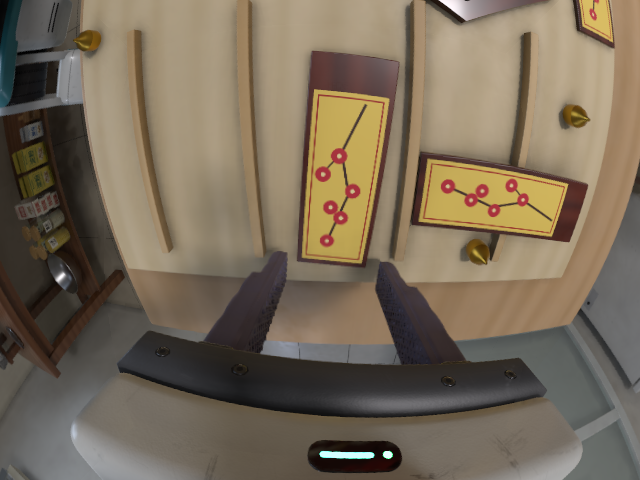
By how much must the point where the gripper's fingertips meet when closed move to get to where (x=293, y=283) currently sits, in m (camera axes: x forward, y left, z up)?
(0.045, 0.034, -0.016)

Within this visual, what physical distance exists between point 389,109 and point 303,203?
0.088 m

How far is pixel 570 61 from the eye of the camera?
12.1 centimetres

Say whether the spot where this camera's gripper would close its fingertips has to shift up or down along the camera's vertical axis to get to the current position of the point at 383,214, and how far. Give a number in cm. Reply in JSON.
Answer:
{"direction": "up", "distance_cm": 4.3}

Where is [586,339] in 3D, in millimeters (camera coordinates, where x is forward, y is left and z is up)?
(1149, -1802, -673)

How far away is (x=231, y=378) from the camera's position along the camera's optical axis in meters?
0.062

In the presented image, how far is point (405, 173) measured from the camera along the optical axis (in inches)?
6.93

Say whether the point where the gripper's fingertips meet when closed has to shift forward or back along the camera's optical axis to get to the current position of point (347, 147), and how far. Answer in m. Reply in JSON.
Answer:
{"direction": "back", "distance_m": 0.033}

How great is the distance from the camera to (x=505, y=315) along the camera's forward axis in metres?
0.265

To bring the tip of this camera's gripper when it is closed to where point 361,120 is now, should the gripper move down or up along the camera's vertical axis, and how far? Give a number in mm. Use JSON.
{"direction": "up", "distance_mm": 100}

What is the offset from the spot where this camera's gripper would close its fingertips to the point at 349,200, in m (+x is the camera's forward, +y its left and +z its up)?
(-0.014, -0.011, 0.052)

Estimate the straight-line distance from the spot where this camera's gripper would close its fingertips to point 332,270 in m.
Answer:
0.023

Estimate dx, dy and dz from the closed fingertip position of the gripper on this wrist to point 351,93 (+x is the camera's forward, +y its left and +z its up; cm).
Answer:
(-5.1, -1.0, 11.6)

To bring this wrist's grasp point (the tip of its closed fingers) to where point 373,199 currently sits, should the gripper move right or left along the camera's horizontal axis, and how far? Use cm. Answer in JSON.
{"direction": "right", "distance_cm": 2.8}

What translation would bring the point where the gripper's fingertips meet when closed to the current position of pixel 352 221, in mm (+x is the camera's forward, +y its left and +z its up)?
(-6, -14, 37)

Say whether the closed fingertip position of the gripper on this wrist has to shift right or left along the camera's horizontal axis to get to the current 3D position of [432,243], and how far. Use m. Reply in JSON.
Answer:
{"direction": "right", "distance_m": 0.082}

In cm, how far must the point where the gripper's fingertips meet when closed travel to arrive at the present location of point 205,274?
12.1

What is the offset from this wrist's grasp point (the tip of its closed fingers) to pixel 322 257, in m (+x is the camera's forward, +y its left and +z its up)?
(0.011, 0.007, 0.010)

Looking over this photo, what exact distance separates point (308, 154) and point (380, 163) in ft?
0.160

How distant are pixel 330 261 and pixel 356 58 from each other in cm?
15.0
